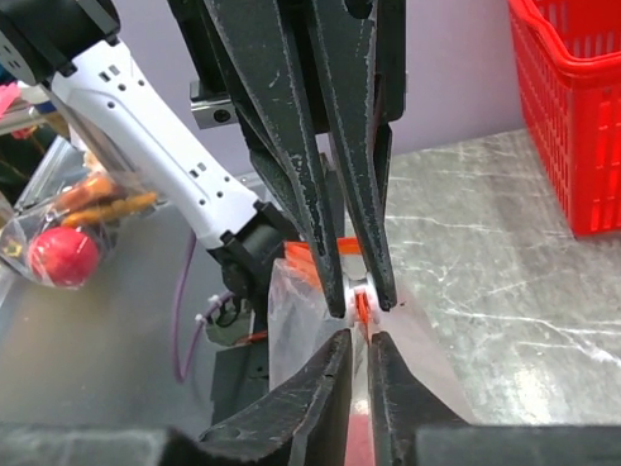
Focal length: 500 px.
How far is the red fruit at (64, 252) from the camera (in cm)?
66.4
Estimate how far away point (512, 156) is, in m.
0.702
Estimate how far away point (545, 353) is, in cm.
50.1
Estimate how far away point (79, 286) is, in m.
0.668
